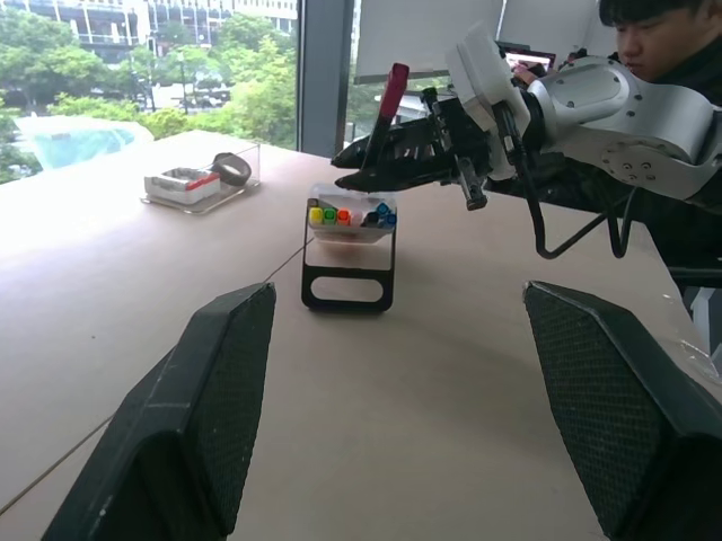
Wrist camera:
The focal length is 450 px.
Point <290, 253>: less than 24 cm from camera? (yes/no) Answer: no
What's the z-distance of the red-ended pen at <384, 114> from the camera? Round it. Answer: about 29 cm
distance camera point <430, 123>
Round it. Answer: about 31 cm
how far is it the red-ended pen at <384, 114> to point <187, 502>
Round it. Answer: about 27 cm
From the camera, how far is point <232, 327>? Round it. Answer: about 7 cm
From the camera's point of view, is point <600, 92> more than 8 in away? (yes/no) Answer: yes
